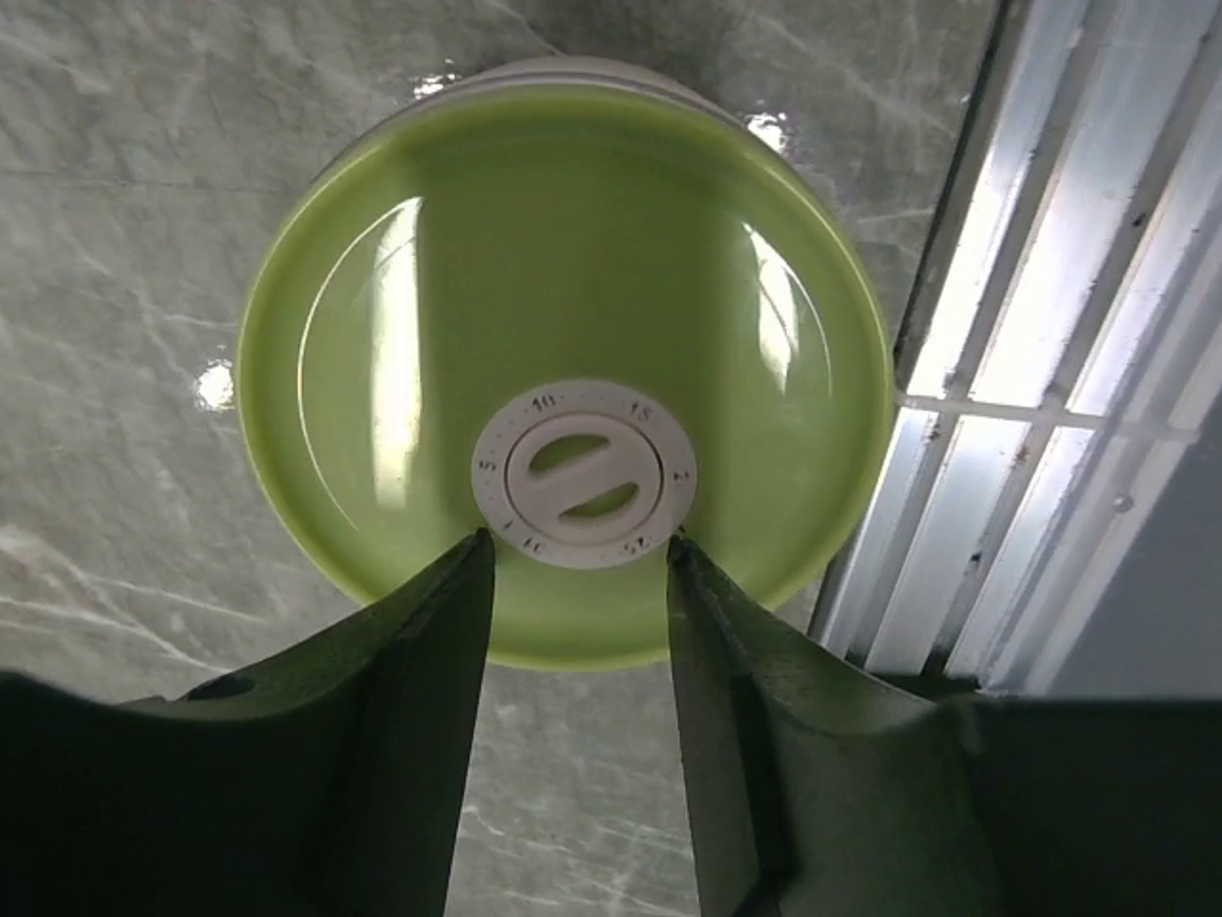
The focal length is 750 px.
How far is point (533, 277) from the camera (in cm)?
12.2
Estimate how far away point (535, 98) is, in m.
0.107
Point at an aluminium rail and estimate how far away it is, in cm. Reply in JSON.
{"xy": [1012, 384], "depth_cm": 20.8}
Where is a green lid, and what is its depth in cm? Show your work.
Location: (571, 287)
Edge pixels: (273, 504), (841, 239)
Size in the image = √((841 − 273)² + (504 − 239)²) = 627 px
Physical size ≈ 10.9 cm
Depth = focal length × physical size ÷ size in the image = 750 × 10.9 ÷ 627 = 13.0 cm
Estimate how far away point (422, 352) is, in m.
0.128
